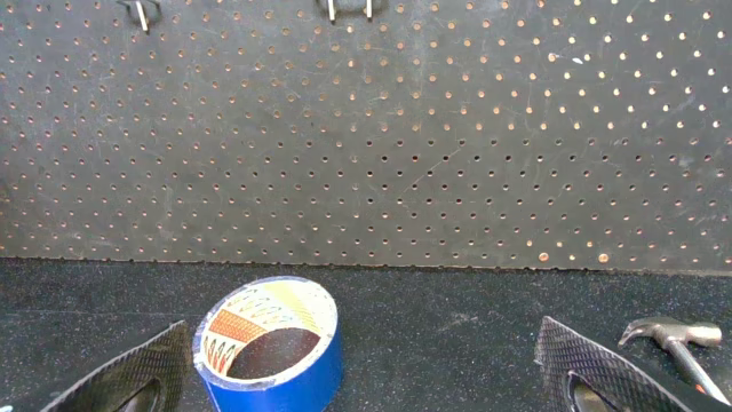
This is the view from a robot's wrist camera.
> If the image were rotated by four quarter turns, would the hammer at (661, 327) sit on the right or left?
right
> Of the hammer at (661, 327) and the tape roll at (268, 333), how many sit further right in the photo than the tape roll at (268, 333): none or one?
one
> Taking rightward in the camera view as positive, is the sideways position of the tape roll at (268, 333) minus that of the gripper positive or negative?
negative
